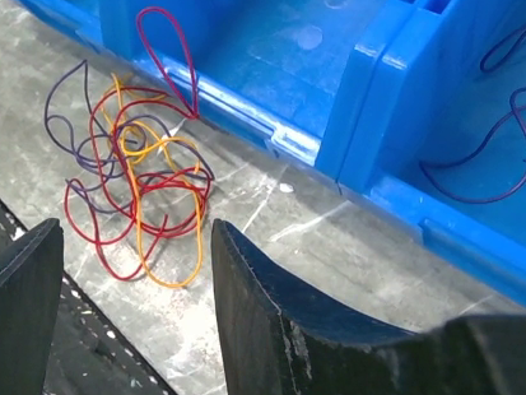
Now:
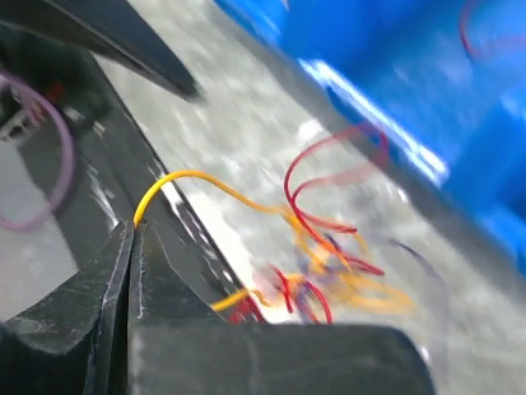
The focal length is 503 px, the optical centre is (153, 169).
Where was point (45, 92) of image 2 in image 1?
out of view
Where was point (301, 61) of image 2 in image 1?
[132, 55]
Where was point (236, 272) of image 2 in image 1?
[119, 325]
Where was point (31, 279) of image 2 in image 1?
out of view
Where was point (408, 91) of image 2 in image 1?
[262, 70]
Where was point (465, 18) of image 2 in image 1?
out of view
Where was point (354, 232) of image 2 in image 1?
hidden
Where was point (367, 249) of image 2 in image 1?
hidden
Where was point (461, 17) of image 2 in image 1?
out of view
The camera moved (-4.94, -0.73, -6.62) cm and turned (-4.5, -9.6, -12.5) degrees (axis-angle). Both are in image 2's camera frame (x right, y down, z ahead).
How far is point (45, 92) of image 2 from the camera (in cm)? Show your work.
Match in image 1: out of view, so can't triangulate
Depth by eye ~ 52.7 cm
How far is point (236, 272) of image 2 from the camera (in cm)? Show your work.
Match in image 1: (119, 325)
Lens distortion: small
Corrected for the turn = (119, 325) rotated by (4.5, 9.6, 12.5) degrees = (175, 281)
Shift in x = 175 - 236 = -61 px
Pixels from centre = 175 - 153 = 22 px
Depth = (focal length * move right - pixels from centre * move ahead) / shift = (503 * (-4.94) - 22 * (-6.62)) / (-61) = (-2484.82 - (-145.64)) / (-61) = -2339.18 / (-61) = 38.3 cm
